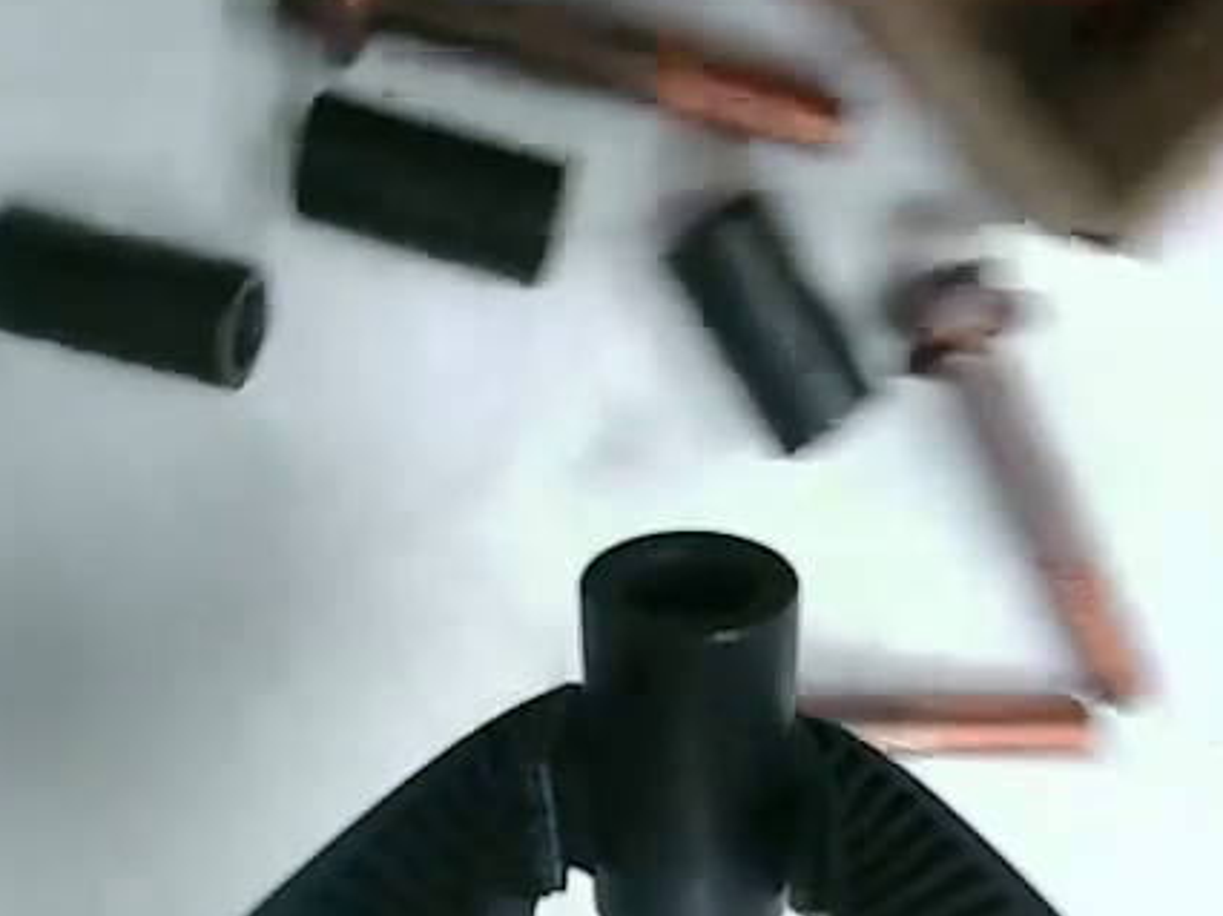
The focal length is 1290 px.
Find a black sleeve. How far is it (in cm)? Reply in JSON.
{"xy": [690, 730], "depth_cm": 12.0}
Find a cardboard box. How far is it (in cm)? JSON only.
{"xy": [1138, 15], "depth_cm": 16.1}
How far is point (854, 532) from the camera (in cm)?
20.2
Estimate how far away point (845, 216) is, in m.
0.185
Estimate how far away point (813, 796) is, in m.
0.128
